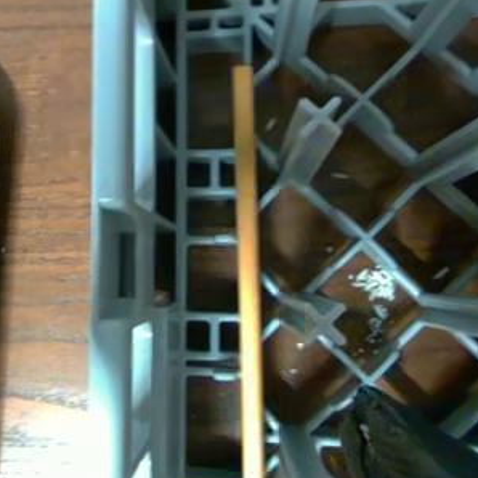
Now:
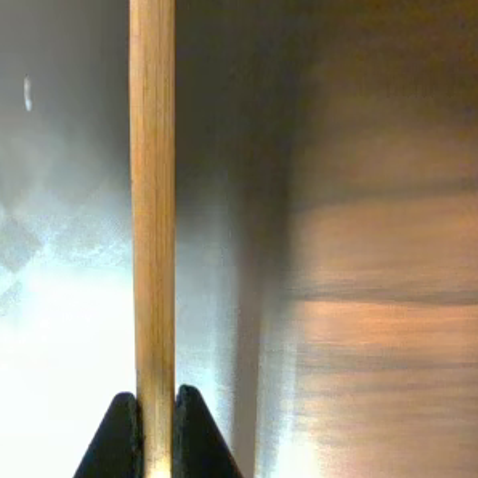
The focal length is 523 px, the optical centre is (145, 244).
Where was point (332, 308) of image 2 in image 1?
[27, 405]
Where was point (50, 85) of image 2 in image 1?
out of view
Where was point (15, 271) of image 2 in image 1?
out of view
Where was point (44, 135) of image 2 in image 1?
out of view
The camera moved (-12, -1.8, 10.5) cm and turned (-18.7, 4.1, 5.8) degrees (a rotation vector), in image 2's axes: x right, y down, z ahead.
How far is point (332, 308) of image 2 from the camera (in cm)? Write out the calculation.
Match in image 1: (27, 405)
Lens distortion: small
With the camera's turn undone = (27, 405) rotated by (18.7, -4.1, -5.8) degrees = (1, 243)
Disparity in x = 1 - 332 = -331 px
Pixels from centre = 1 - 145 = -144 px
Depth = (focal length * move right - pixels from centre * move ahead) / disparity = (523 * (-12) - (-144) * 10.5) / (-331) = (-6276 - (-1512)) / (-331) = -4764 / (-331) = 14.4 cm
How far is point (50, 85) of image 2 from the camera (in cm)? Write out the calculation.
Match in image 1: out of view, so can't triangulate
Depth ≈ 13.0 cm
